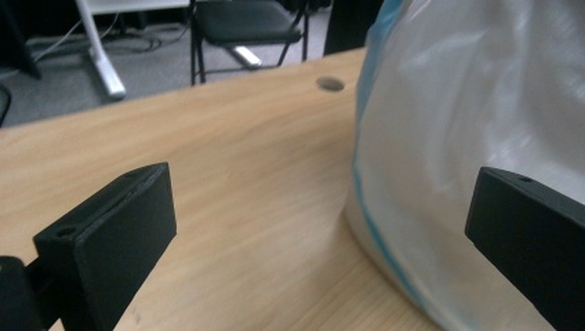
What distance separates the spot at pixel (13, 214) from the camera?
a: 11 inches b: 5 inches

a

Guess how far the spot at pixel (180, 128) is from the lens.
a: 22 inches b: 15 inches

b

Give me the range from the camera to the spot at pixel (349, 152).
a: 9 inches b: 15 inches

b

